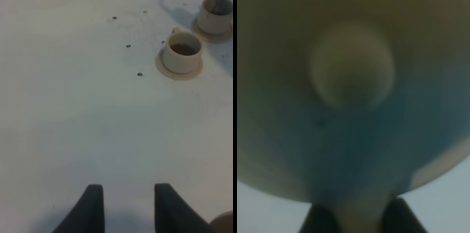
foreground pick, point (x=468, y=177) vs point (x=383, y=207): point (x=383, y=207)
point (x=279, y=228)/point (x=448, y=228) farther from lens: point (x=279, y=228)
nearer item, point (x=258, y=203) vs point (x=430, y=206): point (x=430, y=206)
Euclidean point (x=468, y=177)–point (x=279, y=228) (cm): 26.8
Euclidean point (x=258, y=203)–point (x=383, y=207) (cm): 52.8
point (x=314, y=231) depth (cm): 10.0
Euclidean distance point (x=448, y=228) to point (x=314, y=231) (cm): 40.4
